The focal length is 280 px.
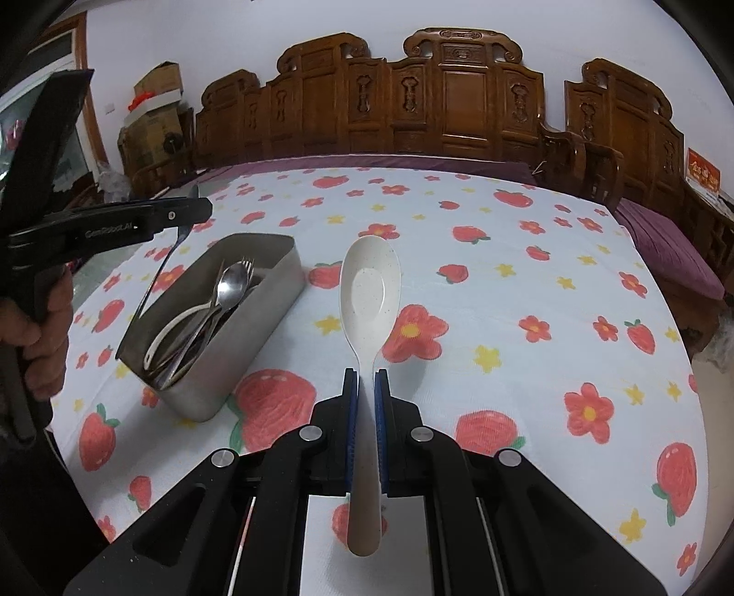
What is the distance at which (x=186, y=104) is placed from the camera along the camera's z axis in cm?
138.8

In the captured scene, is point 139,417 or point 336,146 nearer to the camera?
point 139,417

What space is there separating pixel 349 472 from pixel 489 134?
50.36 inches

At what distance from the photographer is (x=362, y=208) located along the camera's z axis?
45.1 centimetres

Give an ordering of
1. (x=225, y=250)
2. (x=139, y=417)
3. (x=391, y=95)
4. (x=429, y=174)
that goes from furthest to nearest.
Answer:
(x=391, y=95) → (x=429, y=174) → (x=225, y=250) → (x=139, y=417)

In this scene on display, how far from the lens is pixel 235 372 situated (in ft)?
0.729

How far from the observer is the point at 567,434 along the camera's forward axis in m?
0.160

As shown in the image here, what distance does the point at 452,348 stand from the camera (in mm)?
235

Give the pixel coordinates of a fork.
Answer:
[248, 267]

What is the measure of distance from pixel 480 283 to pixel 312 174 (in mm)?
525

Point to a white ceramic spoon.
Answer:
[369,284]

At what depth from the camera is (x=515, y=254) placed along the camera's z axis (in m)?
0.325

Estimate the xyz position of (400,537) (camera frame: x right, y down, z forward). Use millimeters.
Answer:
(22, 142, 132)

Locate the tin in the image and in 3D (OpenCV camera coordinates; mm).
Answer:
(257,330), at (-99, 19, 245)

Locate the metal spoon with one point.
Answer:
[163,266]

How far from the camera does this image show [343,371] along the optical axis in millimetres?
230

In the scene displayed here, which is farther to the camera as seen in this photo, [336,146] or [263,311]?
[336,146]

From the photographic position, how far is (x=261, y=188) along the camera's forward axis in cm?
62.1

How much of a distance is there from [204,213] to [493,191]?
0.506m

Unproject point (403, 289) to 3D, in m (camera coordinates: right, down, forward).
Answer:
(0.040, -0.020, 0.295)

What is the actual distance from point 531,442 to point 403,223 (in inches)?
13.11
